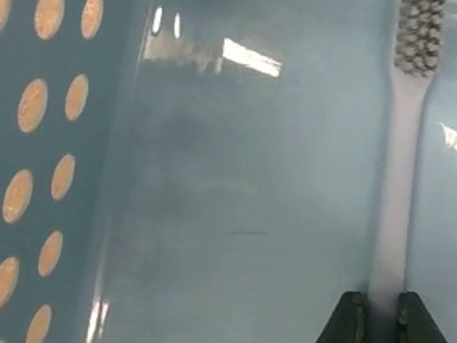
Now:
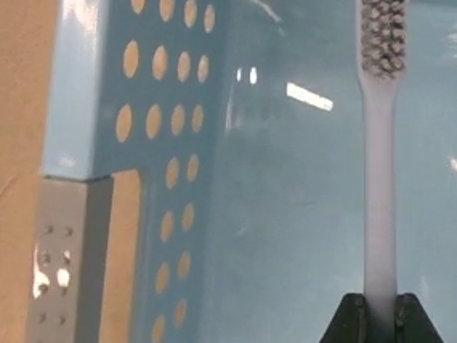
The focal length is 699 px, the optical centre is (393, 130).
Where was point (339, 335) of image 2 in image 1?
on the gripper
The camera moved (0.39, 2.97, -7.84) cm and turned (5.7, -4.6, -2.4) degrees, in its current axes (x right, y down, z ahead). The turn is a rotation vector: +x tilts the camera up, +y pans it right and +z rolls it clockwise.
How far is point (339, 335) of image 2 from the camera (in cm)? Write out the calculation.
Match in image 1: it moves with the camera, so can't triangulate
Estimated depth ≈ 10.9 cm
